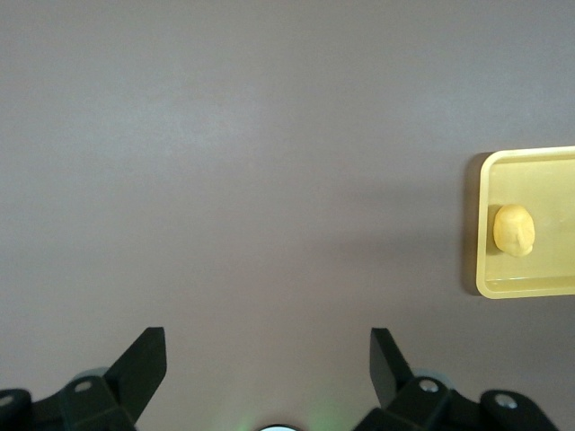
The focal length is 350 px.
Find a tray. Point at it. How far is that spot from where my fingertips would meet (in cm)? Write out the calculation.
Where the fingertips would meet: pixel (268, 350), depth ≈ 16.4 cm
Tray: pixel (532, 179), depth ≈ 60.7 cm
Ahead = object depth − fingertip depth = 60.7 − 16.4 = 44.3 cm
Right of the fingertips ≈ 43.6 cm
Down from the fingertips ≈ -13.3 cm
Straight-line distance = √(ahead² + right² + down²) = √(44.3² + 43.6² + (-13.3)²) = 63.6 cm
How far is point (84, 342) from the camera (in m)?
0.68
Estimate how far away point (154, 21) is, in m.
0.57
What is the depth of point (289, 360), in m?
0.67
